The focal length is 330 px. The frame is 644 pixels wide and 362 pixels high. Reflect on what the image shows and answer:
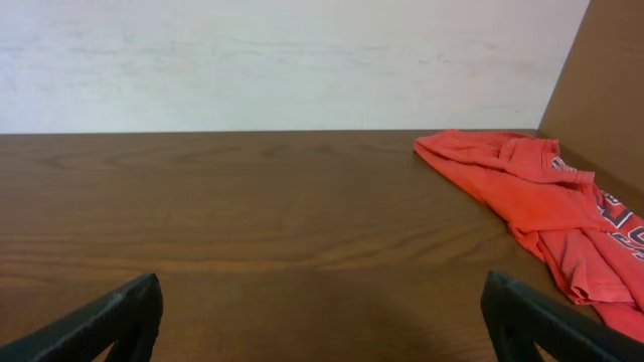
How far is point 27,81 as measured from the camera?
512 millimetres

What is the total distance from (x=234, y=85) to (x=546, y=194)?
479mm

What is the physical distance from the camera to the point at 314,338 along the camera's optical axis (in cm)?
26.0

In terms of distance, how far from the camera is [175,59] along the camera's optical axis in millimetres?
512

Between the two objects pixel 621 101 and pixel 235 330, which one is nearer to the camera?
pixel 235 330

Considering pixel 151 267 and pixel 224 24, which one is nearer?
pixel 151 267

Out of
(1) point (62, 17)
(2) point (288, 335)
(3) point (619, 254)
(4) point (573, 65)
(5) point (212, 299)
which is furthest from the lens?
(4) point (573, 65)

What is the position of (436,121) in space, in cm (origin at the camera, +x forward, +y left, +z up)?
(60.9, -21.9, 10.9)

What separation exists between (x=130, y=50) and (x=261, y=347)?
1.575 ft

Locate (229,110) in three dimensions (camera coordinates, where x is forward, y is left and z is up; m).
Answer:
(0.564, 0.154, 0.120)

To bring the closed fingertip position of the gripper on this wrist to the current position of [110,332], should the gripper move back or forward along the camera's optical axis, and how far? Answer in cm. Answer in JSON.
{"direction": "back", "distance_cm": 2.1}

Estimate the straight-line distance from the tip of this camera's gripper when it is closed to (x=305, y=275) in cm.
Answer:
22.8

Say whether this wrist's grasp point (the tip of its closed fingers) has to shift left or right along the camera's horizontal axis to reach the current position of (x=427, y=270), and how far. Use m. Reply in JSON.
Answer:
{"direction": "right", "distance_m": 0.108}

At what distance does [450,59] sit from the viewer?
1.811 feet

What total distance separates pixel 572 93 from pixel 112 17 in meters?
0.758

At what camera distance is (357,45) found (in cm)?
52.6

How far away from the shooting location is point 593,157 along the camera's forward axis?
531mm

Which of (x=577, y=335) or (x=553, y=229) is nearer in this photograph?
(x=577, y=335)

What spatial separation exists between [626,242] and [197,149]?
57.2cm

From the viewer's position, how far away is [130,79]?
20.57 inches

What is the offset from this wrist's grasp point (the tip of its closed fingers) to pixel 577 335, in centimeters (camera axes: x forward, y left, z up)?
(-3.4, -4.9, 0.5)

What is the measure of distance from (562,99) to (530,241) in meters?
0.376

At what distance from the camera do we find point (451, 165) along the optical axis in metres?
0.484

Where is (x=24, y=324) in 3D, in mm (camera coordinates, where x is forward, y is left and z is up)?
(261, 237, -117)

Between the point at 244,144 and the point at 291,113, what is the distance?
10.0cm

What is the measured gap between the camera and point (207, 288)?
29.8cm

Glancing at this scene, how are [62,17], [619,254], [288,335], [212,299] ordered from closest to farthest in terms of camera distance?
1. [288,335]
2. [212,299]
3. [619,254]
4. [62,17]
